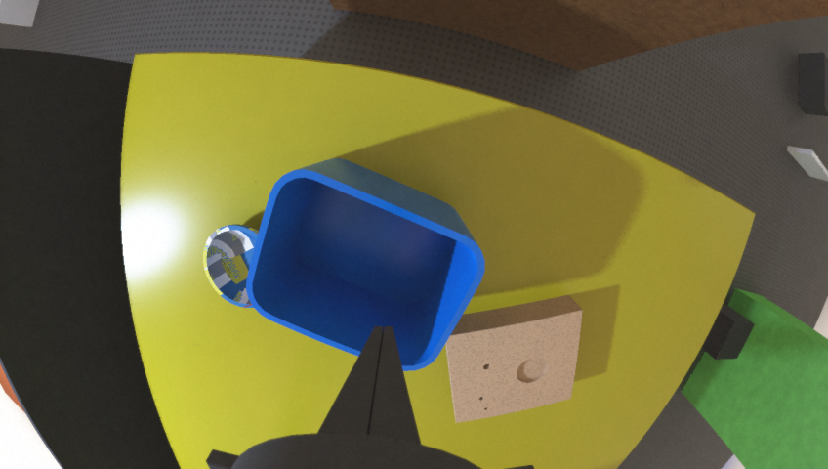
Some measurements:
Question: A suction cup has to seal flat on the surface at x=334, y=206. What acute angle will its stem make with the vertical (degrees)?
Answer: 0

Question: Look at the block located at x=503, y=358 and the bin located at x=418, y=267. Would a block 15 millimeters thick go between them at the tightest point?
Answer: yes

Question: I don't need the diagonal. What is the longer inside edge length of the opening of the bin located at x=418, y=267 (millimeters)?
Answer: 143

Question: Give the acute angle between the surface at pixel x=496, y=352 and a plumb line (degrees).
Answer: 90

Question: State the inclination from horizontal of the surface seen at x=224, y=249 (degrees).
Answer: 44

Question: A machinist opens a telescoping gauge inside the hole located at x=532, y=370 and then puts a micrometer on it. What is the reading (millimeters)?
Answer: 37

